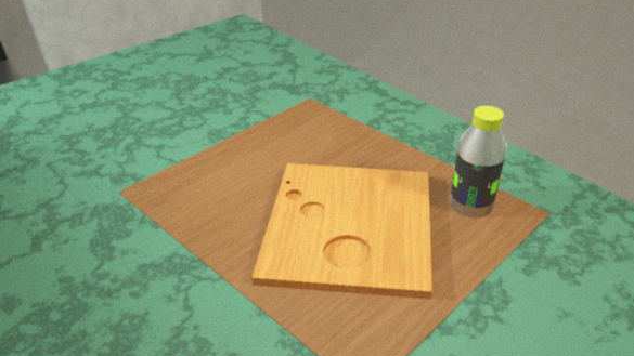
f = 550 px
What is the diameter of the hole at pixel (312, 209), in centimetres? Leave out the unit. 2.9
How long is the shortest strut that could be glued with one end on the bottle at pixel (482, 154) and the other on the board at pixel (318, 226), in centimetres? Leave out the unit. 2.5
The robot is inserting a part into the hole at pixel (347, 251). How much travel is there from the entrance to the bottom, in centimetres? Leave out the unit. 0.6
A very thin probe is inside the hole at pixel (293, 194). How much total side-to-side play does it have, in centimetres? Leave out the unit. 2.0
